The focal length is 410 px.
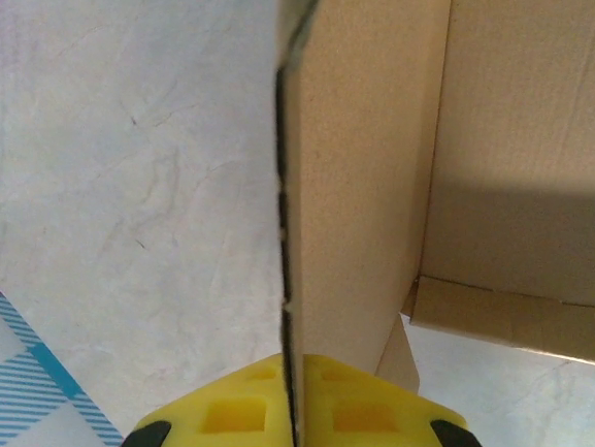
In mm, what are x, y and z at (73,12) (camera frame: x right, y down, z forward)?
(-197, -185, 353)

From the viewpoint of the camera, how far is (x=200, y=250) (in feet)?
1.178

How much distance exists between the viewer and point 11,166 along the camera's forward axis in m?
0.434

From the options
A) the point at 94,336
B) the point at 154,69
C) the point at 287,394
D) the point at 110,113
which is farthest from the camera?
the point at 94,336

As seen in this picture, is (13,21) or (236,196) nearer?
(236,196)

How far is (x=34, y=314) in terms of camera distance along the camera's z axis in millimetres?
480

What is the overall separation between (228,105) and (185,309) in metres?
0.193

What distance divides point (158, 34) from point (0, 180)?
0.271m

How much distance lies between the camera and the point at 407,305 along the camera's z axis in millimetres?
259

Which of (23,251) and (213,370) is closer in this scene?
(213,370)

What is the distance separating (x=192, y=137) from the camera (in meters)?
0.335

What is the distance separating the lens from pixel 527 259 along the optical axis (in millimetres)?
239

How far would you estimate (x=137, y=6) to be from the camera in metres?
0.326

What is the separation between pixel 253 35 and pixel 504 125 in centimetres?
18.4

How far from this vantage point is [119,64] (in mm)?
347

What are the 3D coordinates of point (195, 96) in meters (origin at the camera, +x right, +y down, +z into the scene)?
(-0.082, -0.102, 0.325)
